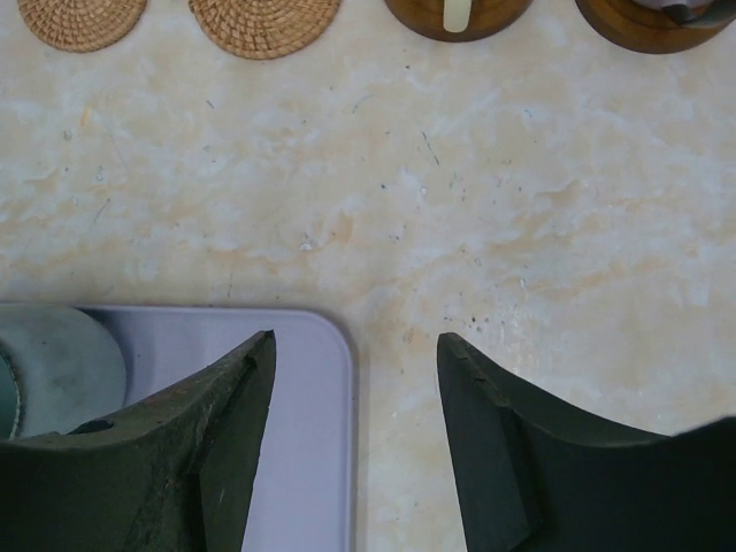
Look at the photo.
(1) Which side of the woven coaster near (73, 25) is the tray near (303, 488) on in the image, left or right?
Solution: right
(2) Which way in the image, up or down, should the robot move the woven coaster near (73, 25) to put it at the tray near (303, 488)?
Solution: down
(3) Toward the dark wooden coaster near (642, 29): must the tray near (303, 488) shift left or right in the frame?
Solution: right
